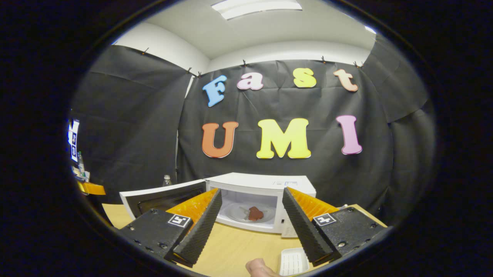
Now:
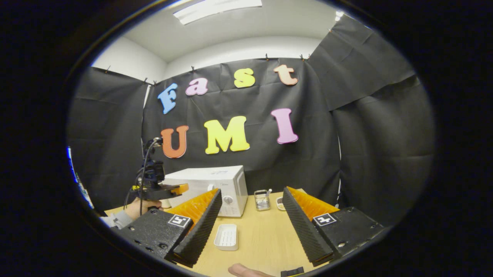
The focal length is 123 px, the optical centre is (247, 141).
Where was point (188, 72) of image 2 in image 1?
[239, 65]
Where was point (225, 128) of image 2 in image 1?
[283, 130]
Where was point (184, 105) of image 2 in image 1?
[234, 99]
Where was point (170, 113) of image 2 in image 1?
[216, 106]
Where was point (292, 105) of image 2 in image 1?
[356, 113]
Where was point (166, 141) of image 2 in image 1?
[207, 136]
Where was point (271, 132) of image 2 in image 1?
[336, 141]
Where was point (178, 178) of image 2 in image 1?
[227, 186]
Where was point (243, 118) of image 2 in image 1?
[305, 121]
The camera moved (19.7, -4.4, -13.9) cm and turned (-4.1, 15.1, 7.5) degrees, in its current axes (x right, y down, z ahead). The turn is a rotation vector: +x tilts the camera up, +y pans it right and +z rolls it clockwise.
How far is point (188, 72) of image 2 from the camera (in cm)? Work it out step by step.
In image 1: (239, 65)
Lens distortion: too large to triangulate
Depth by eye ≈ 107.0 cm
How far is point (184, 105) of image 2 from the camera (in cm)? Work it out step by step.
In image 1: (234, 99)
Lens distortion: too large to triangulate
Depth by eye ≈ 101.5 cm
